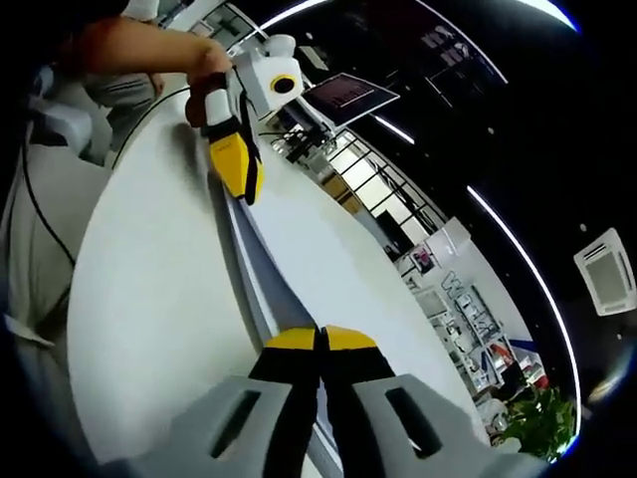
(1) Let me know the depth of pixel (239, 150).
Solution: Somewhere near 13.9 cm.
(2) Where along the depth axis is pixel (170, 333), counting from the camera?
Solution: 7.1 cm, roughly.
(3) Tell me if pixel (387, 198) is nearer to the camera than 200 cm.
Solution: No
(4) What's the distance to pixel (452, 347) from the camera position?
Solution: Depth: 197.9 cm.
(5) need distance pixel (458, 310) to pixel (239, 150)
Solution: That's roughly 529.8 cm.
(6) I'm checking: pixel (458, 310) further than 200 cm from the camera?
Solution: Yes
